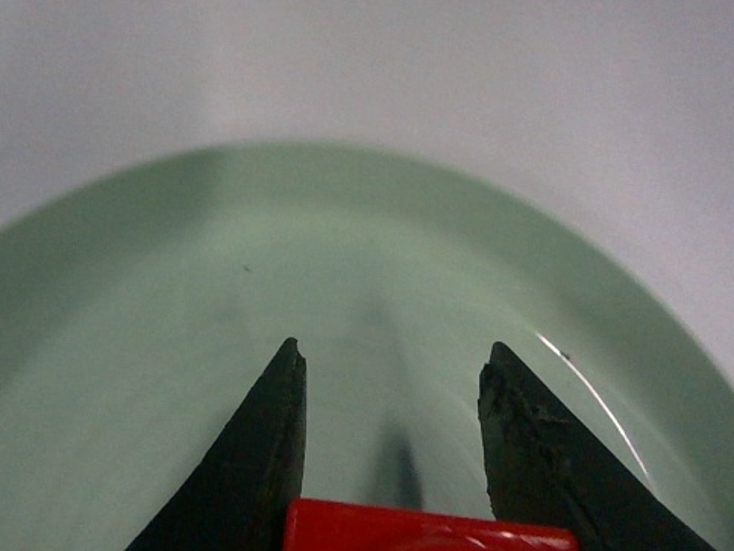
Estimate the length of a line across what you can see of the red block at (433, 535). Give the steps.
Actual size ≈ 3.2 cm
Endpoints: (284, 535), (572, 535)
Size in pixels = 572 - 284 = 288 px
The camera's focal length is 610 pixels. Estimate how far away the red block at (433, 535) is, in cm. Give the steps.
Depth = focal length * actual size / size in pixels = 610 * 3.2 / 288 = 6.8 cm
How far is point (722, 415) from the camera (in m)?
0.120
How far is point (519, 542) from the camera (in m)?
0.065
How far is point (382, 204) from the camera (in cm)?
14.4
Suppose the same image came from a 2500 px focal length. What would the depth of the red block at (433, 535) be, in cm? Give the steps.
Depth = focal length * actual size / size in pixels = 2500 * 3.2 / 288 = 27.8 cm
